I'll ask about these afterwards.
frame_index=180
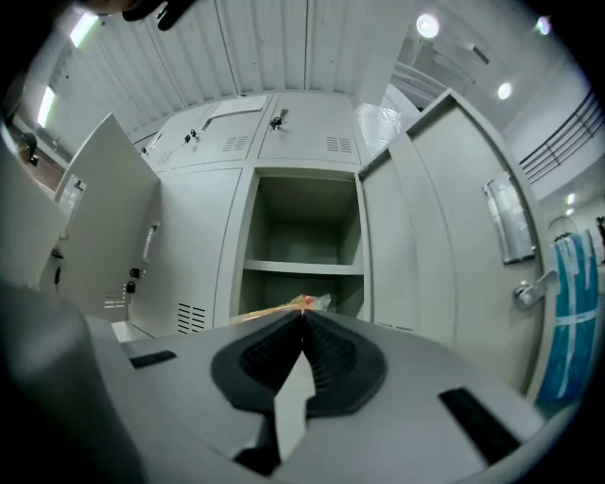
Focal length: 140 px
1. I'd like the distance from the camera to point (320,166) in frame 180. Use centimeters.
31 cm
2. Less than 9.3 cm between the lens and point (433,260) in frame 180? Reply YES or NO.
NO
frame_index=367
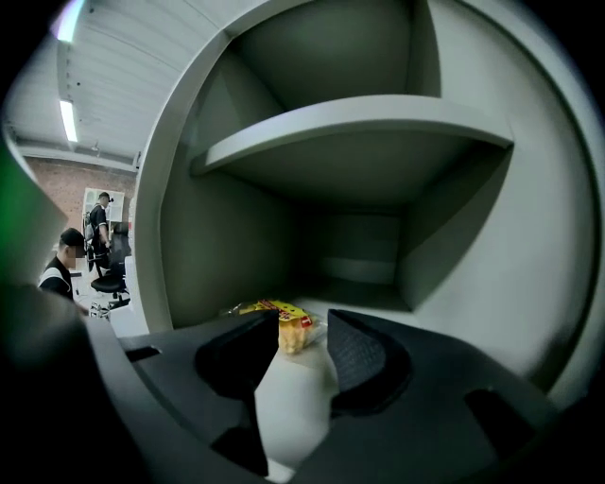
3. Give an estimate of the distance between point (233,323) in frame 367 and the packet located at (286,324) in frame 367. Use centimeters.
9 cm
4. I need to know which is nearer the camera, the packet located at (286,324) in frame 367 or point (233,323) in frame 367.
point (233,323) in frame 367
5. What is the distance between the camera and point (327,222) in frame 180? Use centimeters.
63 cm
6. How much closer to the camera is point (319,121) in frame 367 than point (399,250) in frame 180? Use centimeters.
13 cm
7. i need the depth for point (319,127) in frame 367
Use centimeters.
7 cm
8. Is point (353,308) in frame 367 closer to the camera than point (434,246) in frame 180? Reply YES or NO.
NO
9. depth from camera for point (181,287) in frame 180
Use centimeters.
23 cm
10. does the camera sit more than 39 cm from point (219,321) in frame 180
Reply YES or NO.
NO
